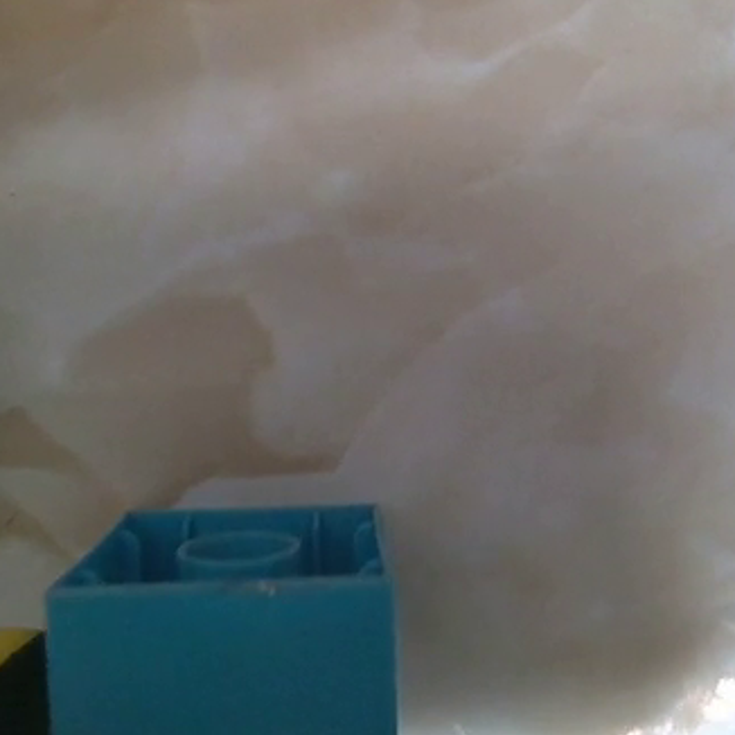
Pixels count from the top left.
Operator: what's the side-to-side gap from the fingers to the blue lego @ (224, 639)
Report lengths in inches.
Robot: left: 0.7
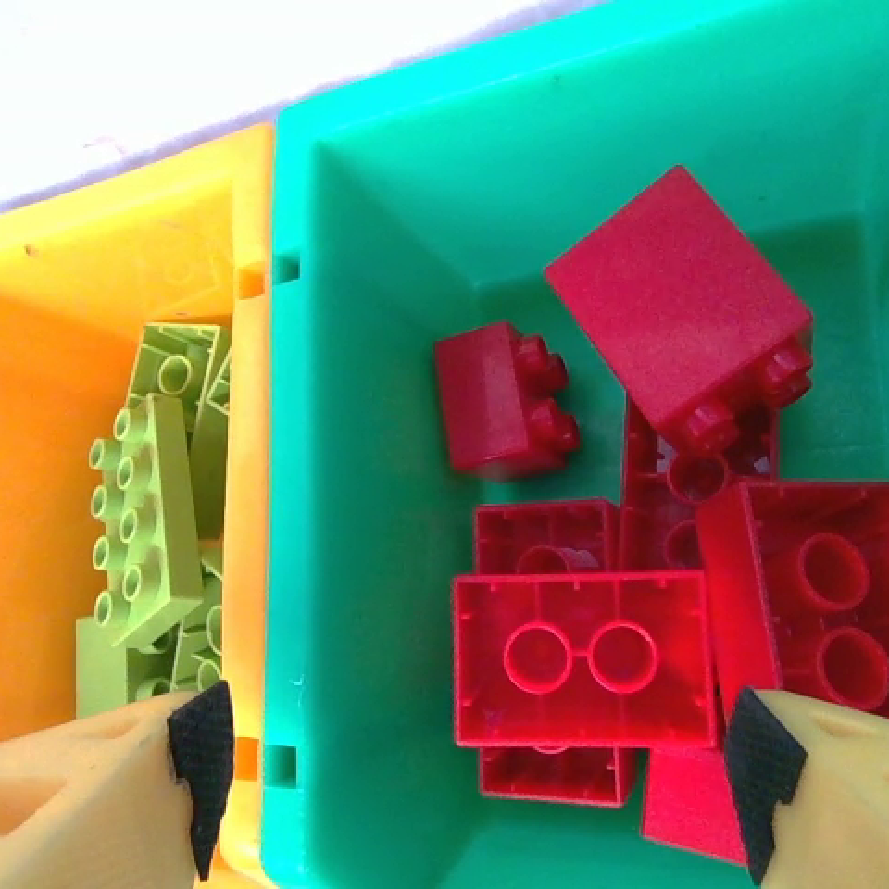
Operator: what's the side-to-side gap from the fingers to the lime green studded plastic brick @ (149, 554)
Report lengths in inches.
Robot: left: 3.3
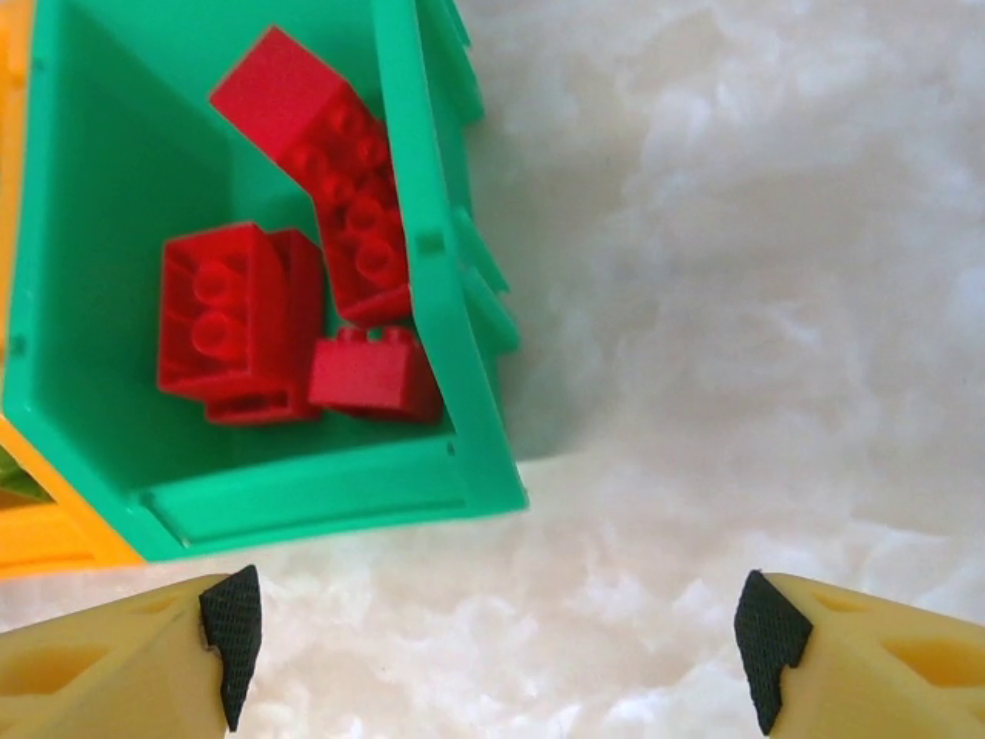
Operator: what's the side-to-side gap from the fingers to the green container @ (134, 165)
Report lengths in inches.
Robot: left: 4.5
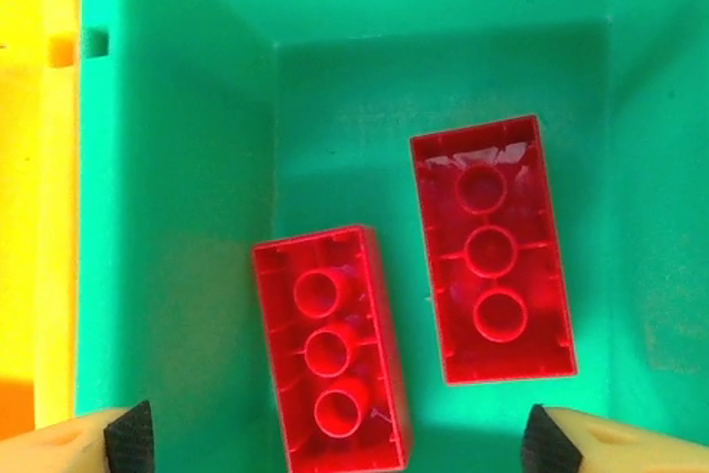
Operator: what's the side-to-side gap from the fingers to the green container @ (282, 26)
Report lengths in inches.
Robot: left: 0.6
